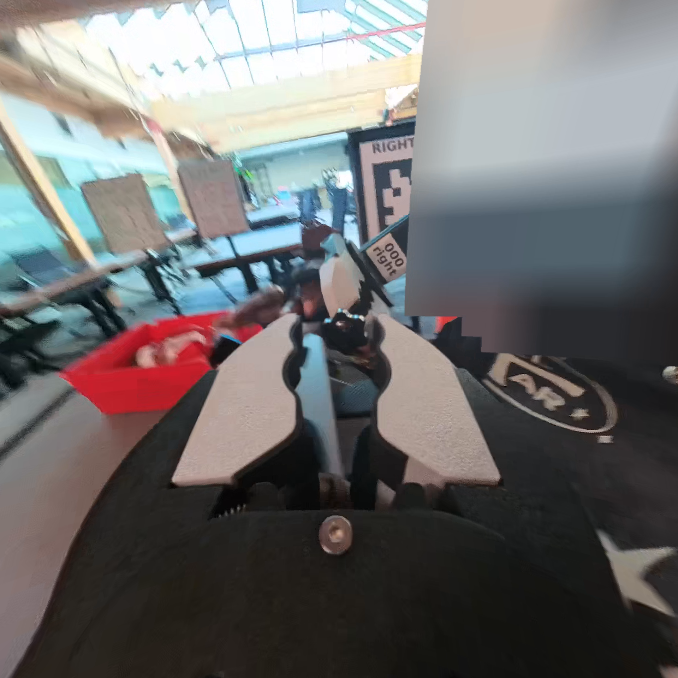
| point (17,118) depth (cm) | 418 |
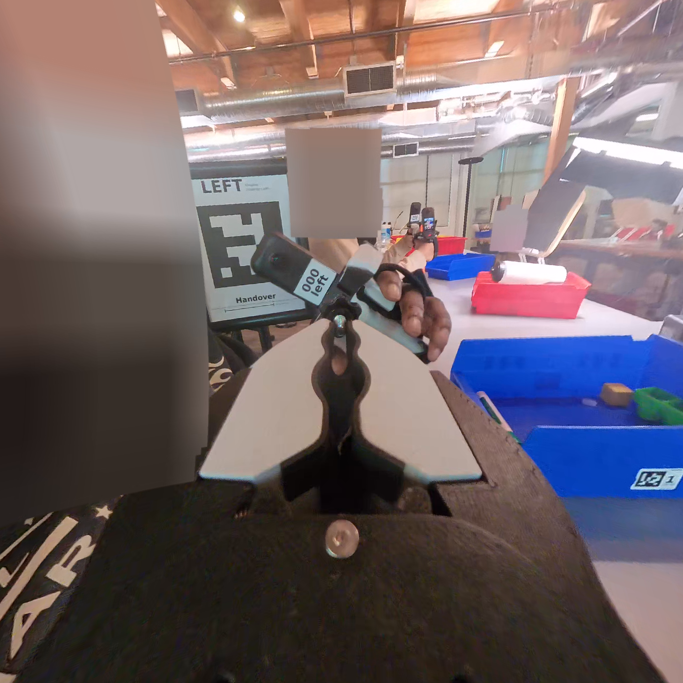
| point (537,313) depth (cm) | 86 |
